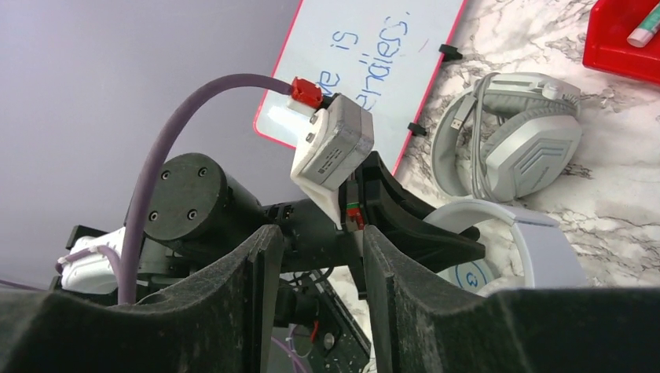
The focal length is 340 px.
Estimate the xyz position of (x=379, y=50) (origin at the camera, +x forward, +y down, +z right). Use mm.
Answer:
(638, -255, 93)

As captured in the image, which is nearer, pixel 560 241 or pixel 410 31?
pixel 560 241

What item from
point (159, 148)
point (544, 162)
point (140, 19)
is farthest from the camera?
point (140, 19)

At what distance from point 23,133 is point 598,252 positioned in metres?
0.94

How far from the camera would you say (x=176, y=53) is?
710 mm

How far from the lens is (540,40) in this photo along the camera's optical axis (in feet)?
1.62

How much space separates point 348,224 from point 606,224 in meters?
0.32

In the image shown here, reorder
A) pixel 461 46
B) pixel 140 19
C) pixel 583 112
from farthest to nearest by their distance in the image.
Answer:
pixel 140 19
pixel 461 46
pixel 583 112

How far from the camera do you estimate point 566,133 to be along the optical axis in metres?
0.36

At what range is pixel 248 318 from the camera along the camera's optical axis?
0.317 ft

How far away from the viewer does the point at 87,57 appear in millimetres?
653

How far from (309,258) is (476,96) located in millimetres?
338

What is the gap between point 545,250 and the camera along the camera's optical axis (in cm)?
16.8

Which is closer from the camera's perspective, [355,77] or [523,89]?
[523,89]

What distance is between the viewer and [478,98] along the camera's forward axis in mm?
449

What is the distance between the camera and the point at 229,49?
0.74 metres

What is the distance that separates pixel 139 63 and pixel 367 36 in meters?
0.46

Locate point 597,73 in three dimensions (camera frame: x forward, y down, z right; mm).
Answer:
(416, -140, 332)

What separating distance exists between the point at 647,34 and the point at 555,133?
0.522 ft

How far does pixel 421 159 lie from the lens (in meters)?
0.61

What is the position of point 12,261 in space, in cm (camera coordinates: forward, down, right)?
(72.6, 16.0, -67.9)

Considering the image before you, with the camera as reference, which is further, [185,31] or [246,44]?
[246,44]

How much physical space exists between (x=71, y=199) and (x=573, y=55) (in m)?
0.94
